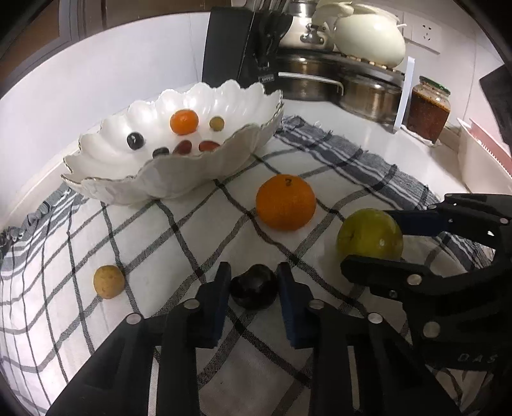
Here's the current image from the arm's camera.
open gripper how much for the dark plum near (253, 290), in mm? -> 30 millimeters
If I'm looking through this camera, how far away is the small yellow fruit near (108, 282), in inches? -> 4.4 inches
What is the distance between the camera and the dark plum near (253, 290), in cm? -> 10.5 centimeters
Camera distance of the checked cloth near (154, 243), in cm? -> 15.3 centimeters
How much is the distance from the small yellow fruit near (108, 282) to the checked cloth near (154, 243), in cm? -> 5.4 centimeters
